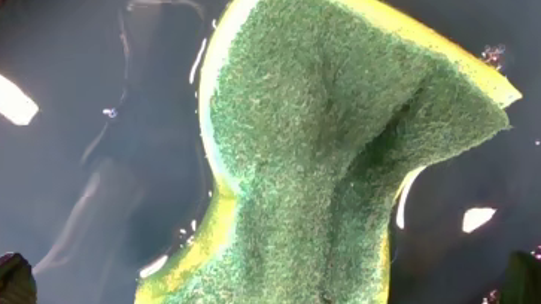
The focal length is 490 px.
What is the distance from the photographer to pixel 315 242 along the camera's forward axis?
4.91 inches

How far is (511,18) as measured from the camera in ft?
0.411

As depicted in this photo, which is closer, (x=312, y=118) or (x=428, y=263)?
(x=312, y=118)

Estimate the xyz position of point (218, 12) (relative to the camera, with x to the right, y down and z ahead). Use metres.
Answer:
(-0.014, -0.037, 0.124)

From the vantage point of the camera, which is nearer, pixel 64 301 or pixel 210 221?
pixel 210 221

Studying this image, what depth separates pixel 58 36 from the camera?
0.414ft

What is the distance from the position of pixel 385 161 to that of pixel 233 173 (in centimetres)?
3.6

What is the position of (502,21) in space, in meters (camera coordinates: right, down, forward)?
(0.062, -0.035, 0.126)

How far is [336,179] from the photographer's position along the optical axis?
0.118 m

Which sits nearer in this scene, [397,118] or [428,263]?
[397,118]

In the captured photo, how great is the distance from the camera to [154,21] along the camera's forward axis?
0.410 feet

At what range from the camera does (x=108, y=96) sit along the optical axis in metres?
0.134

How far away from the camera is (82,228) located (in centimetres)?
15.4

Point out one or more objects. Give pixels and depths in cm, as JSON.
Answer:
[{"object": "green-yellow sponge", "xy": [328, 167], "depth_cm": 11.5}]

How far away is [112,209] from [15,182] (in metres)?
0.030

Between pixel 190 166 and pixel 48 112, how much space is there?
0.043m

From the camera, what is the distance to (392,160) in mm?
115

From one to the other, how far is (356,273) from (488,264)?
0.188 ft
